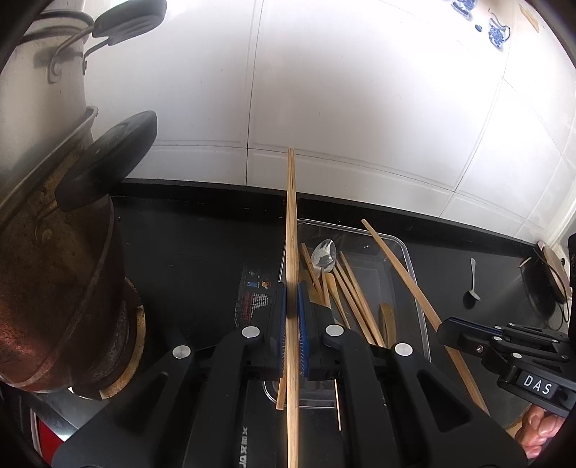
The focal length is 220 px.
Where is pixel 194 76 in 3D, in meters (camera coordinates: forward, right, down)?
(0.299, -0.167, -0.290)

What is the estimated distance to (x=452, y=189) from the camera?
435 millimetres

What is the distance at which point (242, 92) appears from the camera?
326 mm

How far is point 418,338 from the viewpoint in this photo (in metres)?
0.250

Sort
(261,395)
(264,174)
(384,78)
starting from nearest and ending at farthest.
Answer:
(261,395) < (384,78) < (264,174)

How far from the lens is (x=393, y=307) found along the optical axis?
0.303 metres

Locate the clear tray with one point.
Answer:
[384, 277]

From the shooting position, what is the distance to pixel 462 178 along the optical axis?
0.414 metres

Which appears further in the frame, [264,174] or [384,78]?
[264,174]

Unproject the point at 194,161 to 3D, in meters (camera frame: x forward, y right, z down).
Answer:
(0.413, -0.192, -0.158)

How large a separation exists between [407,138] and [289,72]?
0.860ft

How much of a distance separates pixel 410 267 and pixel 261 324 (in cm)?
32.3

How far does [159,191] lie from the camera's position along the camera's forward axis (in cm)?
38.1

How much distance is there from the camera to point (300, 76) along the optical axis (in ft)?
1.006

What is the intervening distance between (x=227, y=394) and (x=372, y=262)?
1.155 ft

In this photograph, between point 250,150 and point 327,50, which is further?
point 250,150

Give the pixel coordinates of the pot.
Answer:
[54,252]

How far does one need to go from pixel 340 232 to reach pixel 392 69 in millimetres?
320

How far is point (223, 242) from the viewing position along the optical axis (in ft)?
1.108
